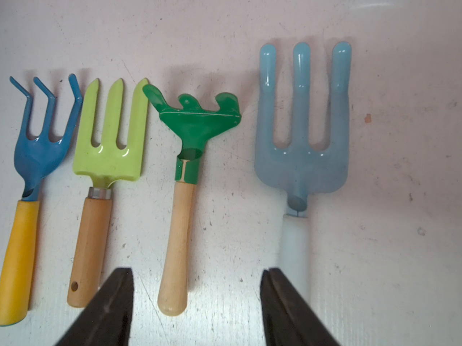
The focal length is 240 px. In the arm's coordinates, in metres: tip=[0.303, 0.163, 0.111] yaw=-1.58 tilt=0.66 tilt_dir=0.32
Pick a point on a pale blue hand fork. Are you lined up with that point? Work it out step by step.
Pale blue hand fork: at (299, 169)
Going straight down, the gripper lands at: (236, 234)
Error right in the picture ≈ 0.048 m
Error up in the picture ≈ 0.046 m
Picture right, in the arm's axes = (cos(yaw), sin(yaw)) = (cos(-1.58), sin(-1.58)) = (-0.009, -1.000)
Picture up, in the arm's axes = (-sin(yaw), cos(yaw)) = (1.000, -0.009)
Move = error right × picture right + error up × picture up = 0.048 × (-0.009, -1.000) + 0.046 × (1.000, -0.009) = (0.046, -0.048) m
New position = tip + move = (0.303, 0.163) + (0.046, -0.048) = (0.349, 0.115) m
Length of the move = √(0.046² + (-0.048)²) = 0.066 m
Lined up (within 0.02 m)? 0.066 ≥ 0.02, so no
